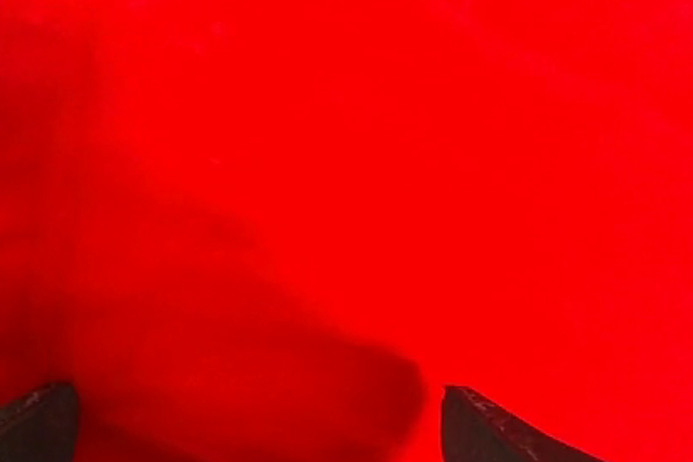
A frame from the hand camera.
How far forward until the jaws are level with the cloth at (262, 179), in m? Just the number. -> 0.027
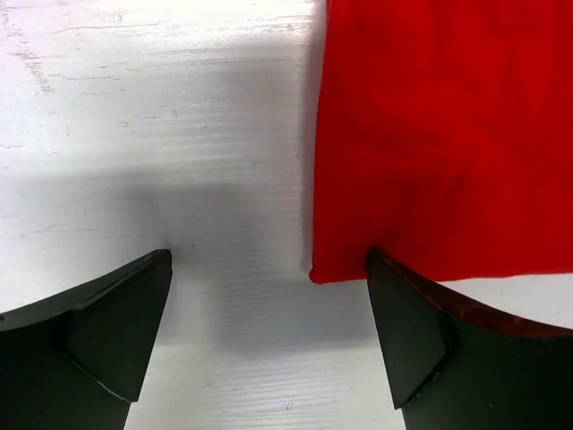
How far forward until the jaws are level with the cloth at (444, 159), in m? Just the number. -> 0.021
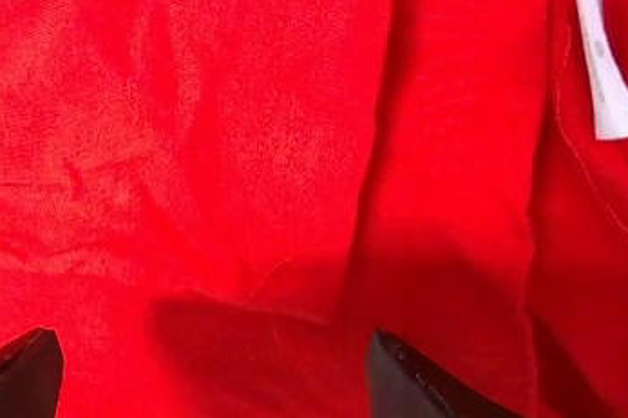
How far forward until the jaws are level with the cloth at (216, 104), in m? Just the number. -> 0.040
